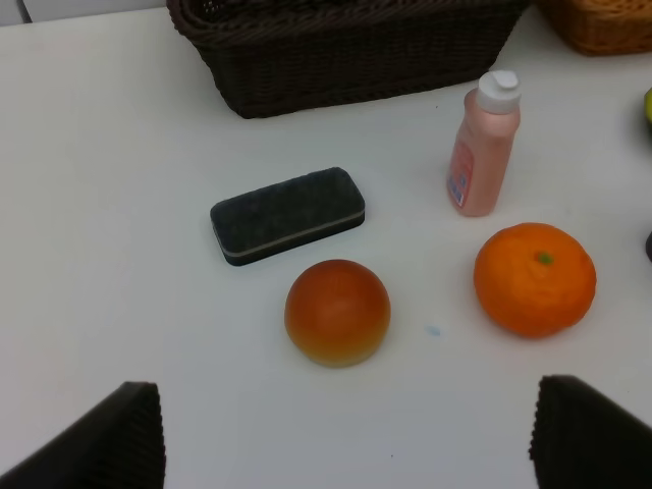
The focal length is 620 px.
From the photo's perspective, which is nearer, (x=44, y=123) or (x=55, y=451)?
(x=55, y=451)

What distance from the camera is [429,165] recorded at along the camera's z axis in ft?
1.569

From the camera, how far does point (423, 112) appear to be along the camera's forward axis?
0.519 meters

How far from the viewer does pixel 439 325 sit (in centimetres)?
38.6

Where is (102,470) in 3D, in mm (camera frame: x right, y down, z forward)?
(-35, 34, 95)

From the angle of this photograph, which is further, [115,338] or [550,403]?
[115,338]

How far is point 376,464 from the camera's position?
331mm

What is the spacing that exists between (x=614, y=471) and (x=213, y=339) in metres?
0.308

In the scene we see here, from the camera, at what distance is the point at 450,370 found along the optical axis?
0.367 m

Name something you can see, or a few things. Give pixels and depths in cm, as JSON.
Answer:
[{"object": "fruit", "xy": [336, 311], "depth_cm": 33.8}, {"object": "orange", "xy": [535, 280], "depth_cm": 35.1}]

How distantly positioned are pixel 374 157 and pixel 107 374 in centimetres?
25.0

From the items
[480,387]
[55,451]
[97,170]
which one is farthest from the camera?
[97,170]

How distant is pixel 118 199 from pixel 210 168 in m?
0.070

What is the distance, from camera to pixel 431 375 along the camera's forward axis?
1.195 feet

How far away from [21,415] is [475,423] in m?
0.251

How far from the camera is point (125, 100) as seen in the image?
522mm

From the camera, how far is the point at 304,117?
0.512 m

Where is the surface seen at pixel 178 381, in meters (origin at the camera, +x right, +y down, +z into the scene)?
(-0.088, 0.077, 0.359)
